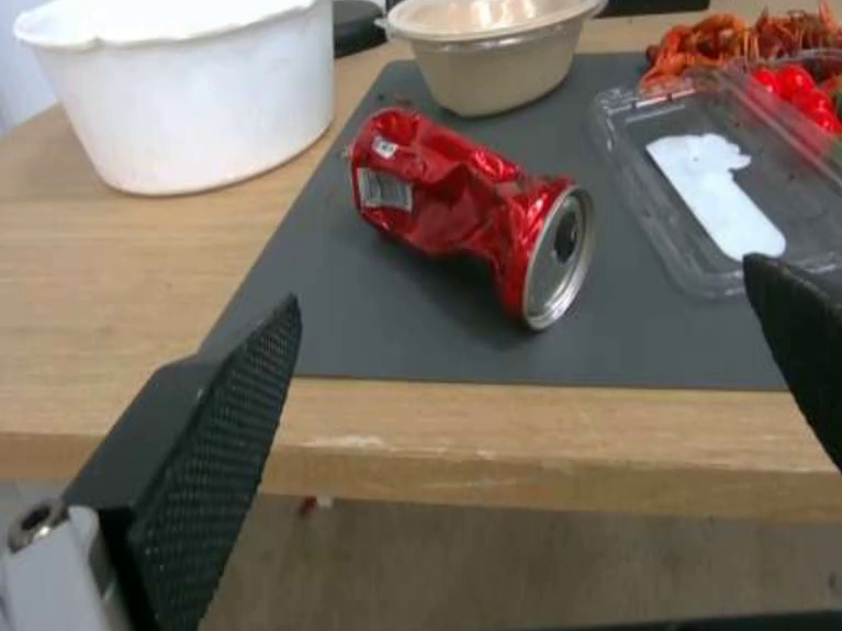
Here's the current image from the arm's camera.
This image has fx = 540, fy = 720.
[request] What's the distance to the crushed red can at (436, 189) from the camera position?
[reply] approximately 25.9 centimeters
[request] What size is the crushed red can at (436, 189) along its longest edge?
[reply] approximately 13.3 centimeters
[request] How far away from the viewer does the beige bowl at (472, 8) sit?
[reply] approximately 44.3 centimeters
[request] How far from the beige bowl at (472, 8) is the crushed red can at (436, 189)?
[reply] approximately 22.4 centimeters
